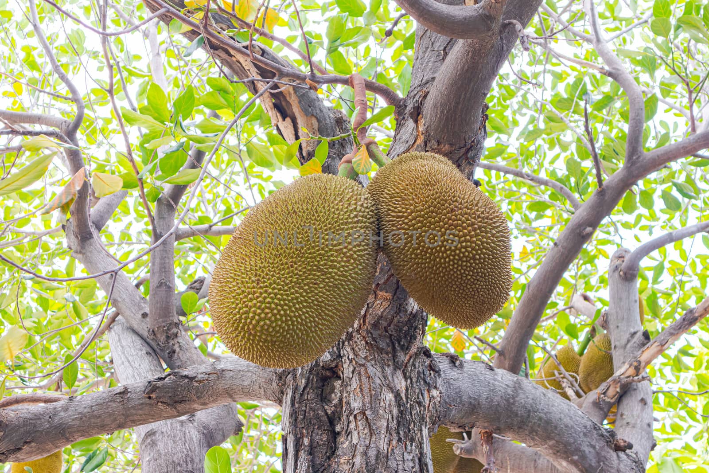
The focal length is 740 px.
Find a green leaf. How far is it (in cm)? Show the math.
Location: (43, 143)
Edges: (20, 143), (78, 148)
Size in pixels = sqrt((78 - 20)^2 + (148 - 143)^2) = 58 px
Real size: about 10.1 cm
Depth = focal length * real size / size in pixels = 740 * 10.1 / 58 = 128.9 cm
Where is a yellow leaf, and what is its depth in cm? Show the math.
Location: (67, 193)
Edges: (44, 214), (86, 168)
Size in pixels = sqrt((86 - 44)^2 + (214 - 168)^2) = 62 px
Real size: about 10.5 cm
Depth = focal length * real size / size in pixels = 740 * 10.5 / 62 = 125.3 cm
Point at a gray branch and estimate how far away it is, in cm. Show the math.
Location: (629, 350)
Edges: (618, 250), (644, 463)
Size in pixels = sqrt((644 - 618)^2 + (463 - 250)^2) = 215 px
Real size: about 58.7 cm
Depth = focal length * real size / size in pixels = 740 * 58.7 / 215 = 202.0 cm
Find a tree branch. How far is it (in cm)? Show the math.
Location: (535, 180)
Edges: (481, 161), (580, 203)
Size in pixels = sqrt((580 - 481)^2 + (203 - 161)^2) = 108 px
Real size: about 31.5 cm
Depth = focal length * real size / size in pixels = 740 * 31.5 / 108 = 215.8 cm
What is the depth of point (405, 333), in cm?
141.0
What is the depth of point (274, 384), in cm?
147.4
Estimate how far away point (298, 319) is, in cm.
120.9
